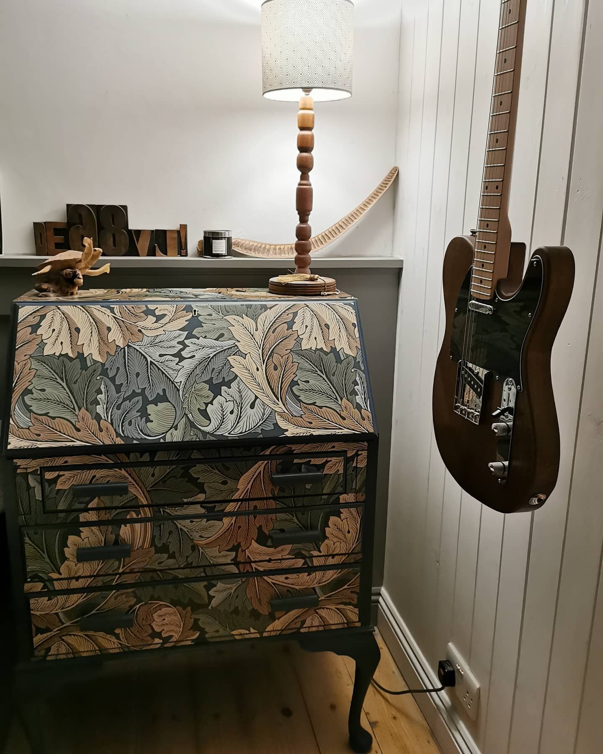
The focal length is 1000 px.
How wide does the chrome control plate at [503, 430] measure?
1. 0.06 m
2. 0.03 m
2.
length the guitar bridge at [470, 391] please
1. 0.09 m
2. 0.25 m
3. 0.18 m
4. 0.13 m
1.
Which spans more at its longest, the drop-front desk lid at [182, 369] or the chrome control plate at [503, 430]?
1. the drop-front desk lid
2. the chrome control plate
1.
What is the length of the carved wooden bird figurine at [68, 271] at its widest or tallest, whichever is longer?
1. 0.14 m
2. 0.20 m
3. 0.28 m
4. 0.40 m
1.
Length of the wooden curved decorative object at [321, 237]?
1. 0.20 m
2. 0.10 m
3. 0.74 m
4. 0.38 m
4.
